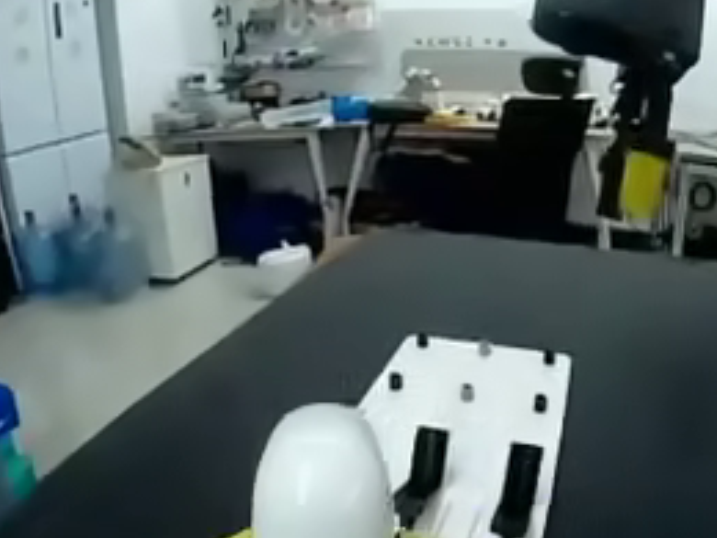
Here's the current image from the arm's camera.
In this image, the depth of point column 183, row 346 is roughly 2.28 metres.
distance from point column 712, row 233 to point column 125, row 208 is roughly 3.06 metres
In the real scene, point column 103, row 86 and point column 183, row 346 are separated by 2.12 metres, point to point.
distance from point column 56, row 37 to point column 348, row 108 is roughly 1.83 metres
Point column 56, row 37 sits 2.96 metres from the camera.
